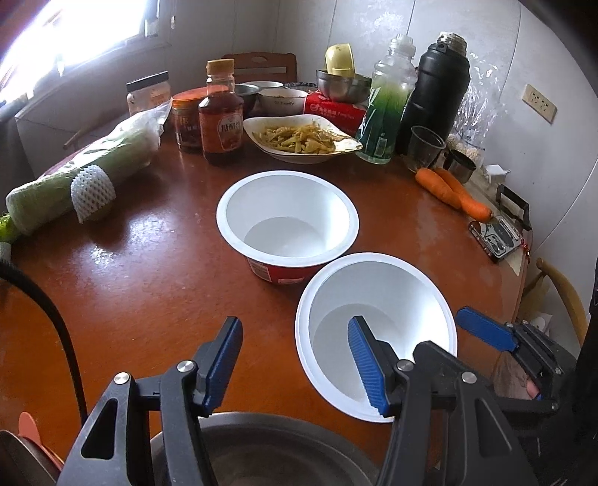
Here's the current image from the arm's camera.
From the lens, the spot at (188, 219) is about 23 centimeters away.
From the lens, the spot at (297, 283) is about 19 centimeters away.
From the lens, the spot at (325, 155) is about 28 centimeters away.
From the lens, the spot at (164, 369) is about 14 centimeters away.
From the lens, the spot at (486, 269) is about 24 centimeters away.
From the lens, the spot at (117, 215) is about 22 centimeters away.
